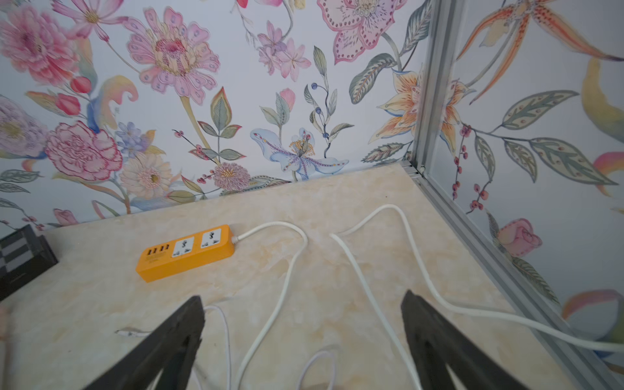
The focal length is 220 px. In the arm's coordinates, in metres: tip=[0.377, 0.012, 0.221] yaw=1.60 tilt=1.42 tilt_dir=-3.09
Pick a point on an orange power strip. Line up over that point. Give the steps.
Orange power strip: at (186, 253)
Where the gripper would land: below the picture
Offset right in the picture ≈ -0.237 m
Offset up in the picture ≈ 0.196 m
Picture right, in the arm's axes = (cos(yaw), sin(yaw)) = (cos(1.60), sin(1.60)) = (-0.029, 1.000)
Picture up, in the arm's axes = (-sin(yaw), cos(yaw)) = (-1.000, -0.029)
Move = offset right * picture right + offset up * picture up = -0.237 * (-0.029, 1.000) + 0.196 * (-1.000, -0.029) = (-0.189, -0.243) m
Target = tip + move = (0.377, 0.012) + (-0.189, -0.243) = (0.188, -0.231) m
Length of the move = sqrt((-0.189)^2 + (-0.243)^2) = 0.308 m
Lined up to begin with (within 0.02 m)? 0.308 >= 0.02, so no
